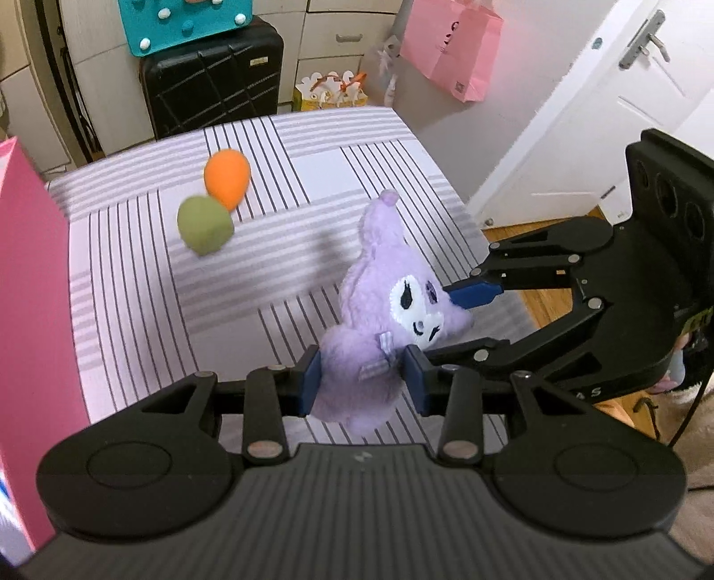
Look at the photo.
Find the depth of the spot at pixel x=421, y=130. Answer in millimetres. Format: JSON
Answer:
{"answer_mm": 1008}
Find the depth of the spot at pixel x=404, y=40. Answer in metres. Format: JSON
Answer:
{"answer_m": 0.791}
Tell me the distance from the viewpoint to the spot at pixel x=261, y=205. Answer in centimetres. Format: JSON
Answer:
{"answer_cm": 26.1}
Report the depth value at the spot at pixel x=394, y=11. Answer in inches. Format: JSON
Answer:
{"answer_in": 33.5}
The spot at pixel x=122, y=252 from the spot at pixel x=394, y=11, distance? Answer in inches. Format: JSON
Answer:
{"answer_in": 44.0}
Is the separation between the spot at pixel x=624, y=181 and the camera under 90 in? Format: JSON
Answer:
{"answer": true}
